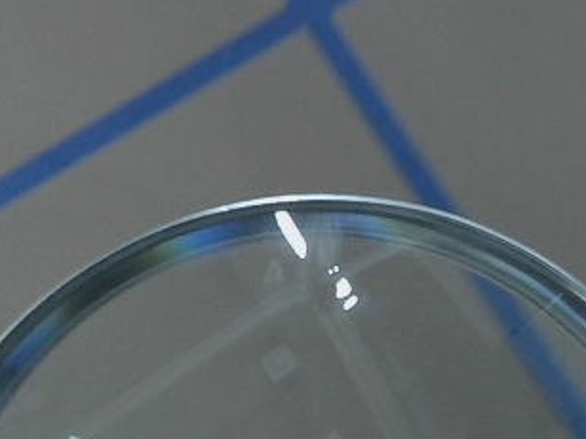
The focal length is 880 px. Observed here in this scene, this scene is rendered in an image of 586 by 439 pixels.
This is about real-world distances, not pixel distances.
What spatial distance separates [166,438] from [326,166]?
4.14 inches

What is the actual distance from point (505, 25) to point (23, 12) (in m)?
0.17

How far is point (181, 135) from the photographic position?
30.3 centimetres

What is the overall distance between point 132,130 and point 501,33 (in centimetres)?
13.2

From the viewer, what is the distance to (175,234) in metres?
0.21

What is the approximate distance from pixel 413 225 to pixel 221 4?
13.2 cm

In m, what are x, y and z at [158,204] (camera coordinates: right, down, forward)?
(-0.046, -0.005, 0.303)

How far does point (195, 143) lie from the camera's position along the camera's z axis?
0.30m

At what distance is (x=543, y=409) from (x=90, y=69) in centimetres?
19.4

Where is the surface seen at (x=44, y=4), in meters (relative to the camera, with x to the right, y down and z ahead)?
(-0.087, -0.075, 0.306)

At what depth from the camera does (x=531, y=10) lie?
0.30m

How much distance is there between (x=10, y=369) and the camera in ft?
0.66

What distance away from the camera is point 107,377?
292mm

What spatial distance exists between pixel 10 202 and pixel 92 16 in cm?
7.1

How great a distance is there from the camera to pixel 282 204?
21.1 centimetres

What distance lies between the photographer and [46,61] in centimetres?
30.5

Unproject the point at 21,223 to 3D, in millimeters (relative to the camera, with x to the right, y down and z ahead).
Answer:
(-94, 1, 304)

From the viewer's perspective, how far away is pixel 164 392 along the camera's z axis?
0.29m
